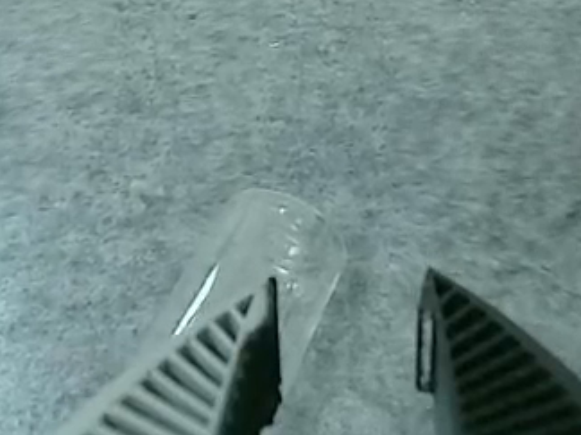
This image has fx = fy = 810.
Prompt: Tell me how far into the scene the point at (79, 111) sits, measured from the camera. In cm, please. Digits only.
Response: 33.9

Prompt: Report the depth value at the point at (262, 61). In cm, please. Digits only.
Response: 34.9

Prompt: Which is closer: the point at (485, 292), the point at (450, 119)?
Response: point at (485, 292)

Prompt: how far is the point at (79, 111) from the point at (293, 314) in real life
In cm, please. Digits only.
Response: 13.8

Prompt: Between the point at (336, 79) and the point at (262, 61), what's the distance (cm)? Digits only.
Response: 3.5

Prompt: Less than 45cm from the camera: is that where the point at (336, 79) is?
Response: Yes

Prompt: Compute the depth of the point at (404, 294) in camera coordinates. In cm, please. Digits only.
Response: 26.3

